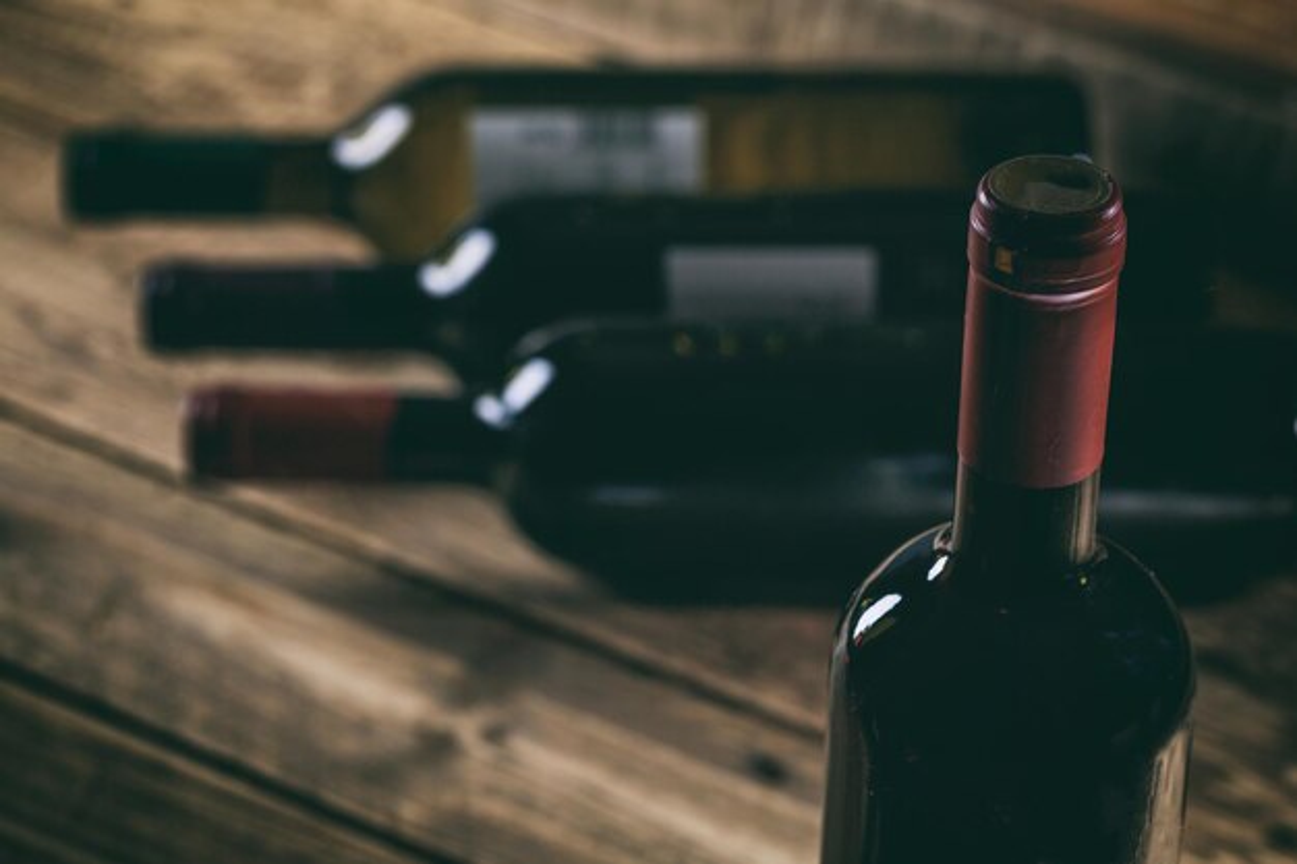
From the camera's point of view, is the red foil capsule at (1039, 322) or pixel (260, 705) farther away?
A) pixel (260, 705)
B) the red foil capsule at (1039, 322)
A
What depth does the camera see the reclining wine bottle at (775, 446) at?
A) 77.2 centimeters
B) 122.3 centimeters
A
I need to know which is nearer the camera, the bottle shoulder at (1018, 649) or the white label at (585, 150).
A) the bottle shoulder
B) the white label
A
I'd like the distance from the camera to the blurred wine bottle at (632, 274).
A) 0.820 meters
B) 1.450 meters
A
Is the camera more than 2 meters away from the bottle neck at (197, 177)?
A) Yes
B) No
B
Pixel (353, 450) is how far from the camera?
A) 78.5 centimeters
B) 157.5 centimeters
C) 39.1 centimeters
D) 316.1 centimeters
A
